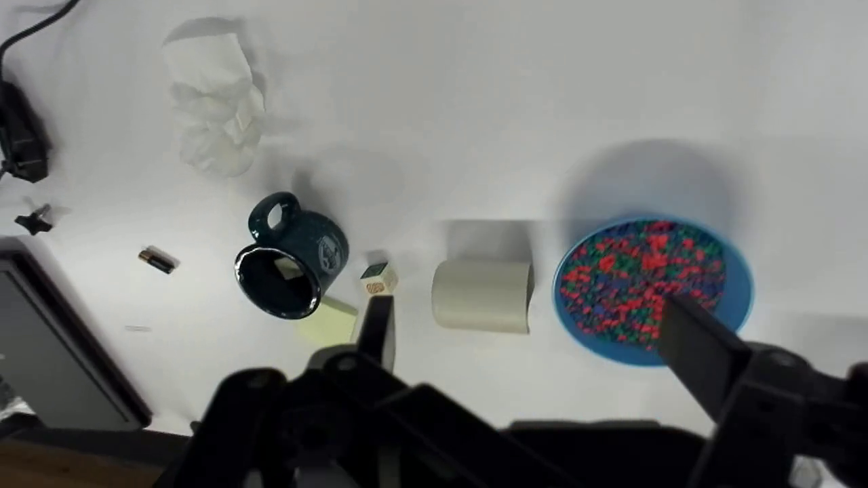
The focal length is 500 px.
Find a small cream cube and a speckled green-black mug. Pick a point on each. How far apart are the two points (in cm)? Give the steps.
Small cream cube: pixel (378, 278), depth ≈ 58.5 cm
Speckled green-black mug: pixel (279, 290), depth ≈ 58.3 cm
Gap across the image ≈ 11.7 cm
Depth gap = 58.5 - 58.3 = 0.2 cm
Total distance = √(gap across the image² + depth gap²) = √(11.7² + 0.2²) = 11.7 cm
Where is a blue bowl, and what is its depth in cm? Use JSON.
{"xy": [736, 299], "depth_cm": 46.7}
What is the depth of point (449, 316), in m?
0.532
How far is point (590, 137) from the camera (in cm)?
47.0
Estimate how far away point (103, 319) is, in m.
0.850
